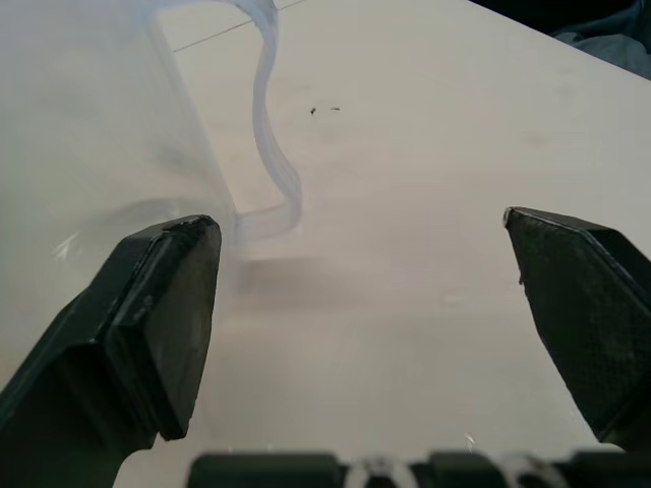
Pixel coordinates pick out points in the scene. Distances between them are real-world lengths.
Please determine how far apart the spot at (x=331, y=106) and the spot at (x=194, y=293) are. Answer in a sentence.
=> Going straight from the spot at (x=331, y=106) to the spot at (x=194, y=293) covers 0.183 meters.
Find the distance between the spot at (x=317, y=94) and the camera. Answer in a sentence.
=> Relative to the camera, the spot at (x=317, y=94) sits at a depth of 0.238 meters.
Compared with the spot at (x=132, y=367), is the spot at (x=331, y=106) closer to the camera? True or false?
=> false
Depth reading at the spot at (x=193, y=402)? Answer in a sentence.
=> Relative to the camera, the spot at (x=193, y=402) sits at a depth of 0.074 meters.
